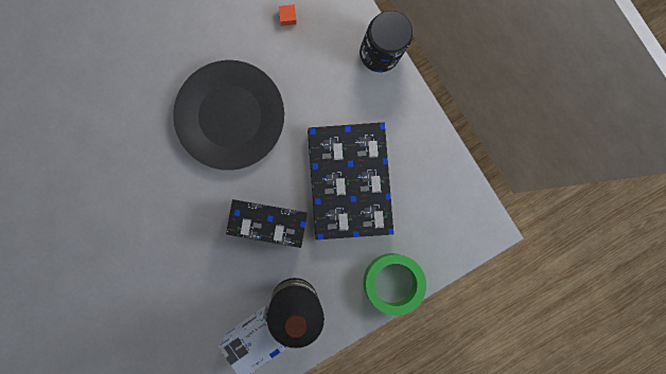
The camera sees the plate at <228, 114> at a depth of 4.2 feet.
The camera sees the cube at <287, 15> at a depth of 4.2 feet.
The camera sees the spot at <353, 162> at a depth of 4.1 feet.
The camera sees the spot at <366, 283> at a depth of 4.1 feet.
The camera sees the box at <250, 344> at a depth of 3.6 feet.
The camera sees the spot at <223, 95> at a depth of 4.2 feet.
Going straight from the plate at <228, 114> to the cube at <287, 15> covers 0.7 feet.
